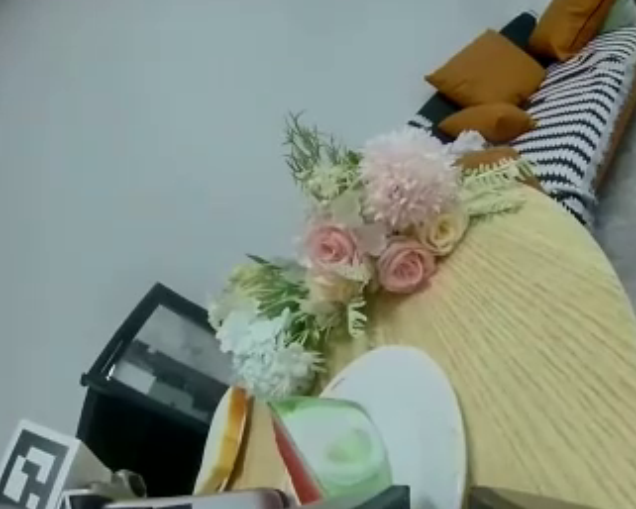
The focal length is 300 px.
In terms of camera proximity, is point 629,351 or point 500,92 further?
point 500,92

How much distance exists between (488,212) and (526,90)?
1361 millimetres

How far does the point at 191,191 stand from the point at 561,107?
51.91 inches

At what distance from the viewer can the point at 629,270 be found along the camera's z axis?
1.857 feet

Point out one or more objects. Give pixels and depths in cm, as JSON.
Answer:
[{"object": "plate", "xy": [424, 424], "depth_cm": 11.5}]

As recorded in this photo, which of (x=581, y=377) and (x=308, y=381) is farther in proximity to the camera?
(x=308, y=381)

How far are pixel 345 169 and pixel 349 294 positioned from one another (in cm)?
8.0

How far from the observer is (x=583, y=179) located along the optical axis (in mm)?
641

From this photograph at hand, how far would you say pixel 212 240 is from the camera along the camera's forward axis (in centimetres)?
115.0

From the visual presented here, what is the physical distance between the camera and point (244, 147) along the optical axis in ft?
3.848

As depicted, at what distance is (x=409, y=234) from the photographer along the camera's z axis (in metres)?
0.194

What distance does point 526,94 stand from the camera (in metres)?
1.079

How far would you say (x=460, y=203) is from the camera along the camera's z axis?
0.186 meters

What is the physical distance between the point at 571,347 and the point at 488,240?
100mm

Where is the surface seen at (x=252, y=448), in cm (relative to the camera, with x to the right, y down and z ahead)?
(-8.8, 20.8, 30.7)

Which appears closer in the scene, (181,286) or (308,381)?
(308,381)

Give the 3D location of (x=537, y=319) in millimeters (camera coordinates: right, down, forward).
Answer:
(90, 24, 100)

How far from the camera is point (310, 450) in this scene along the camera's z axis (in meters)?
0.118
